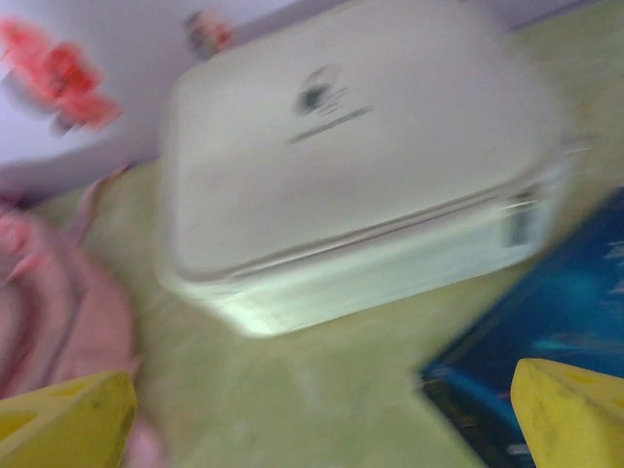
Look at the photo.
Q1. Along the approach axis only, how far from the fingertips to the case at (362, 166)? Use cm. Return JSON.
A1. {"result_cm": 15.2}

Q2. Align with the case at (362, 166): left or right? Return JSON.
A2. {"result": "right"}

